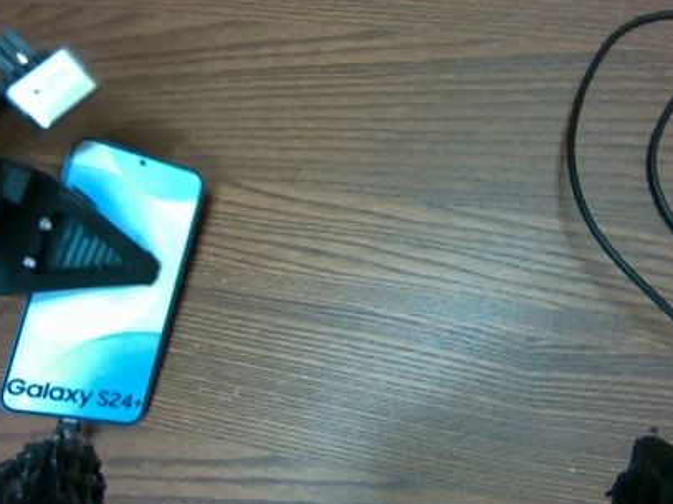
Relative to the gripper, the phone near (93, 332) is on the left.
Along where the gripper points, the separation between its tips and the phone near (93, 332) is 8 inches.
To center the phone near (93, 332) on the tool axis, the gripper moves 6 inches to the left and 4 inches down.
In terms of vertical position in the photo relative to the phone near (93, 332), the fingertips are further down.
